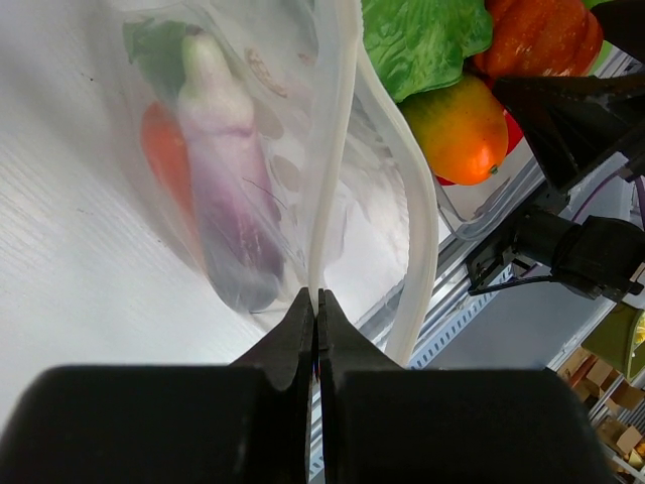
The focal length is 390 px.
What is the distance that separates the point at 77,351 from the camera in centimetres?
27.2

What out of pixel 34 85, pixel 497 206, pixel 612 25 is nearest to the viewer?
pixel 34 85

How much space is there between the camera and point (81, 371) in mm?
34

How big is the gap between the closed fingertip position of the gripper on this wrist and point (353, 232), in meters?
0.223

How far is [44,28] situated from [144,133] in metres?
0.066

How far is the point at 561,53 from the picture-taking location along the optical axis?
226mm

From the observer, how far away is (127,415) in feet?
0.102

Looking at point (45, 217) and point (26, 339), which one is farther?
point (26, 339)

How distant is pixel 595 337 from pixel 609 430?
2.367m

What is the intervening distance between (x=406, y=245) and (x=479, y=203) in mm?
114

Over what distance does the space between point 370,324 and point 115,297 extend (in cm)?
26.4

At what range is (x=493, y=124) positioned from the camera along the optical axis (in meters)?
0.245

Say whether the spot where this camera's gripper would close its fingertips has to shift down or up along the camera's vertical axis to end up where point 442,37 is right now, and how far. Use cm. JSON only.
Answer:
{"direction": "up", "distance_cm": 12.8}

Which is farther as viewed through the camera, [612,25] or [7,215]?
[612,25]

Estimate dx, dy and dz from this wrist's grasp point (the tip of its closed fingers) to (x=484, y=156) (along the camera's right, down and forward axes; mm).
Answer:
(103, -76, 99)

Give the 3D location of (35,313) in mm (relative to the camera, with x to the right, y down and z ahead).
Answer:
(-184, 43, 247)

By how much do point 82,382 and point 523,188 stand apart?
54.4cm

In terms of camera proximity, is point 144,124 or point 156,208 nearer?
point 144,124

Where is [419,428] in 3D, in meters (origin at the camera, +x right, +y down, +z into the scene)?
(0.008, 0.014, 0.031)

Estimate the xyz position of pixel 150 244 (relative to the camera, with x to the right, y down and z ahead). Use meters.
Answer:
(-0.119, -0.001, 0.270)

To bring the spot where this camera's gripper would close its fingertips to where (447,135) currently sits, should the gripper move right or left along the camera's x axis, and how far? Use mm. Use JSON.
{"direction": "right", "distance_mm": 80}

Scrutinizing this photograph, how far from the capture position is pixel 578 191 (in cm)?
57.7

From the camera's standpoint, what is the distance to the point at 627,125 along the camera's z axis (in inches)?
7.08

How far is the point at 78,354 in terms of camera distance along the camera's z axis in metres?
0.273

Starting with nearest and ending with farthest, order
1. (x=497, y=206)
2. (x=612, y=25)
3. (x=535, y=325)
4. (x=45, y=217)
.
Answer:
1. (x=45, y=217)
2. (x=612, y=25)
3. (x=497, y=206)
4. (x=535, y=325)

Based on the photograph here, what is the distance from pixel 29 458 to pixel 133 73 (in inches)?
9.40

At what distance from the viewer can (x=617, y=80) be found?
0.583ft
